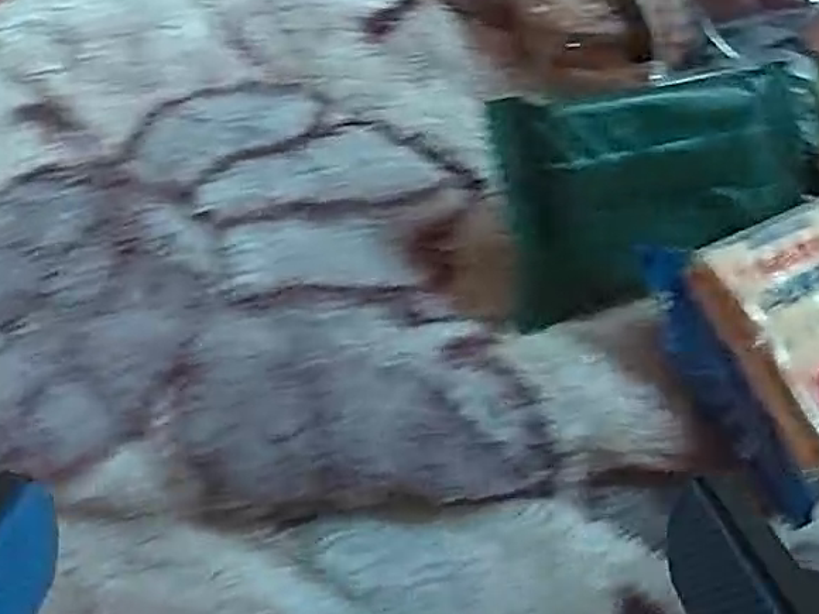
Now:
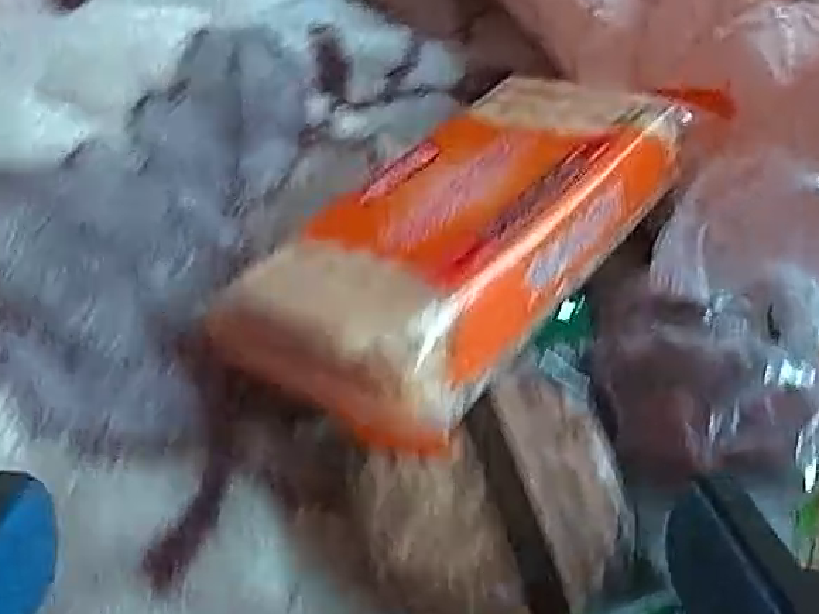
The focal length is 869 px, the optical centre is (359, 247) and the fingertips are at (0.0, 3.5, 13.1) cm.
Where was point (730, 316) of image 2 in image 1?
out of view
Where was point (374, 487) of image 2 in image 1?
out of view
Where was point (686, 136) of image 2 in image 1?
out of view
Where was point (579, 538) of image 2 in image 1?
[662, 17]
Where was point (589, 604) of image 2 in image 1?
[670, 70]
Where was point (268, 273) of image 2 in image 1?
out of view
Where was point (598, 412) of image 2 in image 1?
out of view
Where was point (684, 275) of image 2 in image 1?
out of view
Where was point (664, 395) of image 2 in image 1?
out of view
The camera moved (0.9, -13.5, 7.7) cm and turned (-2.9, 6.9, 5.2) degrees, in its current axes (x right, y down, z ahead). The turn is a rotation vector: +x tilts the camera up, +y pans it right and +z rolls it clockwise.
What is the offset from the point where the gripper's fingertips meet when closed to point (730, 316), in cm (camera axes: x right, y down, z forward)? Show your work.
Same point in image 1: out of view, so can't triangulate
Estimated depth ~ 16.3 cm
Right of the camera ~ 7.5 cm
Down from the camera ~ 1.4 cm
From the fingertips = (right, down, depth) - fingertips = (7.5, 1.4, 16.3) - (0.0, 3.5, 13.1) = (7.5, -2.1, 3.2) cm
Between the fingers? no
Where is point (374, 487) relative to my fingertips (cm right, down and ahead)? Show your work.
Same point in image 1: out of view, so can't triangulate
Estimated depth ~ 16.1 cm
Right of the camera ~ 0.3 cm
Down from the camera ~ 4.6 cm
From the fingertips = (right, down, depth) - fingertips = (0.3, 4.6, 16.1) - (0.0, 3.5, 13.1) = (0.3, 1.1, 3.0) cm
Between the fingers? no
